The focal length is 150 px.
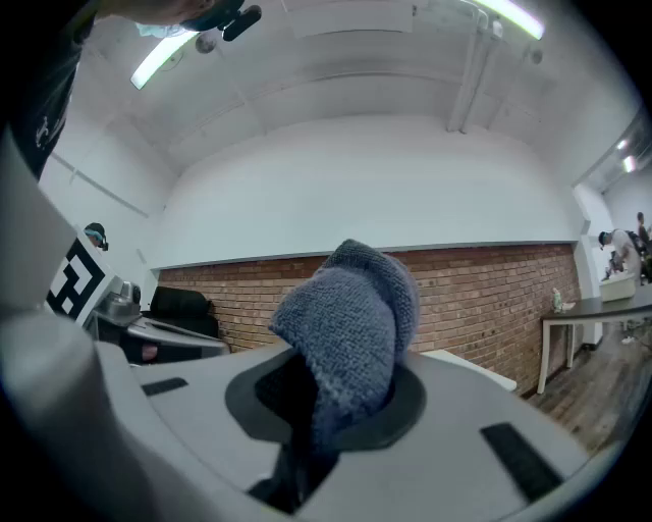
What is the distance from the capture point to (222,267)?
1.252 metres

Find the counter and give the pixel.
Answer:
(480,369)

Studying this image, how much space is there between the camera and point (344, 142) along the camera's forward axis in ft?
4.112

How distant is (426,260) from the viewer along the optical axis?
3.194 feet

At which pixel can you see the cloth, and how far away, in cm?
(351, 326), 6.1 cm

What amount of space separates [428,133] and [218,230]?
7.520ft

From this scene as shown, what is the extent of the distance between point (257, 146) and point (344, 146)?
3.547 feet

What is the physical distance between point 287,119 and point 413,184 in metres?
1.665

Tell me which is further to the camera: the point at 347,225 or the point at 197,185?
the point at 197,185

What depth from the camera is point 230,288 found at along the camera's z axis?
1.177 m

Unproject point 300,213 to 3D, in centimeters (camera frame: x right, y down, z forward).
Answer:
(-21.2, -34.3, 108.4)

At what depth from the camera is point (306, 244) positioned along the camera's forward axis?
39.57 inches

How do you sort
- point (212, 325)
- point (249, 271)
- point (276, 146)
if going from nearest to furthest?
1. point (212, 325)
2. point (249, 271)
3. point (276, 146)

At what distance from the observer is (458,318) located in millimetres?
821

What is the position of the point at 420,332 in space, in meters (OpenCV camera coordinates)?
(0.583, 0.462, 0.851)

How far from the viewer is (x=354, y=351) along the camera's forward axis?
0.189 feet

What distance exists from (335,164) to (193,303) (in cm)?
146.4

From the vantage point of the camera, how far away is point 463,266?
90.9cm

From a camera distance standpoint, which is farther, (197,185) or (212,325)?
(197,185)
